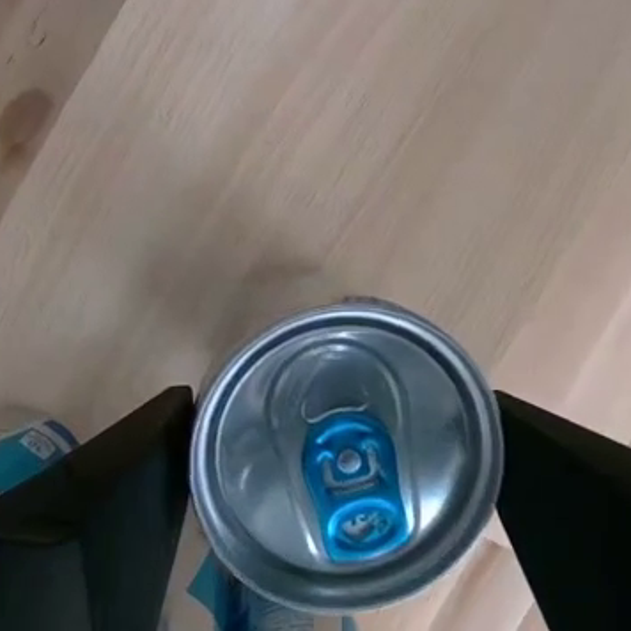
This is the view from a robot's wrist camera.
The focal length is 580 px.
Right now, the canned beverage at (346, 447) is 1.7cm from the gripper tips.
